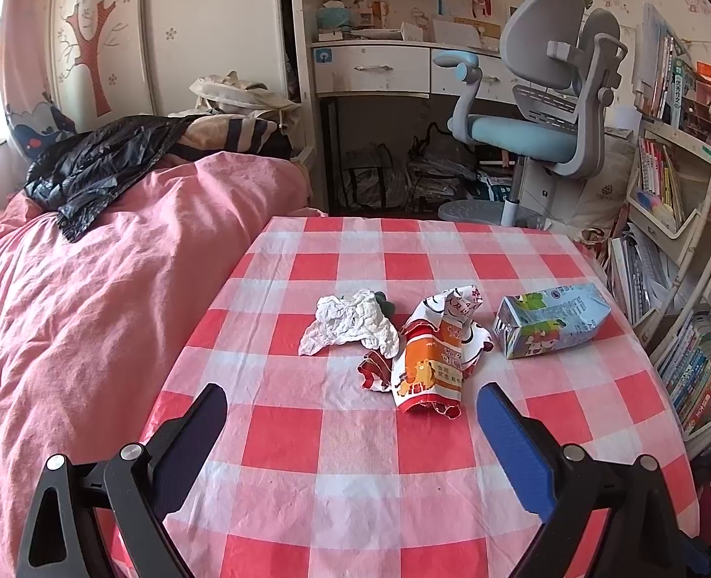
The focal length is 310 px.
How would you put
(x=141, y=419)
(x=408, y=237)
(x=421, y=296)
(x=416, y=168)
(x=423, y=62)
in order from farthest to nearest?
(x=416, y=168) → (x=423, y=62) → (x=408, y=237) → (x=421, y=296) → (x=141, y=419)

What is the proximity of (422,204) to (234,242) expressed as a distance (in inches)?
45.61

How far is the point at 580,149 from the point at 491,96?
0.564 meters

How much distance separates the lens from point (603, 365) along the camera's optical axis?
0.235 metres

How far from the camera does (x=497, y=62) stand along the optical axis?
32.56 inches

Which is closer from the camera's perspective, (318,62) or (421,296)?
(421,296)

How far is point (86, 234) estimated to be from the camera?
384mm

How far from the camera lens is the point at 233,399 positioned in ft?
0.766

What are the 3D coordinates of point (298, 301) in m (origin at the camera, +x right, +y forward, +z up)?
(-0.061, 0.330, -0.014)

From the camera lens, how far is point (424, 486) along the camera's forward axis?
0.580ft

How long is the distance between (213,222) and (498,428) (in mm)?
442

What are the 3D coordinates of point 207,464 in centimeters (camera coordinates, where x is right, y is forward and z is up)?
(-10.9, 18.5, -12.8)

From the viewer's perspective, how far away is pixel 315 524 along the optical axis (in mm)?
156

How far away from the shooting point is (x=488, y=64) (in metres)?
0.840

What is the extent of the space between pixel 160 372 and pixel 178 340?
4.2 cm

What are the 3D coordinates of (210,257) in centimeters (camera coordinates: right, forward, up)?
(-18.7, 37.0, 4.2)

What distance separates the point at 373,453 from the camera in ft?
0.653

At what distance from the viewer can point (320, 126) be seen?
1071 mm

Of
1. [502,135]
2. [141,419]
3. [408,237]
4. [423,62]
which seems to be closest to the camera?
[141,419]

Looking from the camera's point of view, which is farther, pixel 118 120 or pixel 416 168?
pixel 416 168

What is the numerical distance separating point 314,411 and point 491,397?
0.163 m

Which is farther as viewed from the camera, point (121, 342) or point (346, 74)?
point (346, 74)

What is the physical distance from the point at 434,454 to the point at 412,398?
45 millimetres
